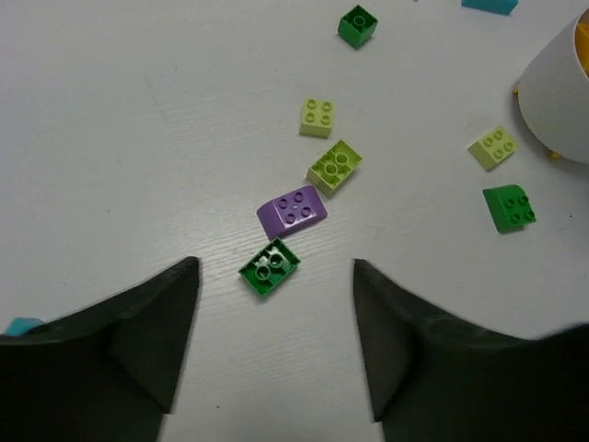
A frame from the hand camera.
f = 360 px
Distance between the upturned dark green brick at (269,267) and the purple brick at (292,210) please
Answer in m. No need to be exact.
0.06 m
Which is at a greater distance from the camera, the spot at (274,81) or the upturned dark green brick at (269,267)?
the spot at (274,81)
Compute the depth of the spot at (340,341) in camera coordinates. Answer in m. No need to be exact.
0.33 m
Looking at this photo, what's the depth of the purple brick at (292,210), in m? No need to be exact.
0.34 m
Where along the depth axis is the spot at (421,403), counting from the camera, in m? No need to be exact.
0.07 m
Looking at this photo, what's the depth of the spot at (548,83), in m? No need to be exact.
0.36 m
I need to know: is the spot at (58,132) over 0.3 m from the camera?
yes
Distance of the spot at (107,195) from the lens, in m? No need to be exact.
0.34 m
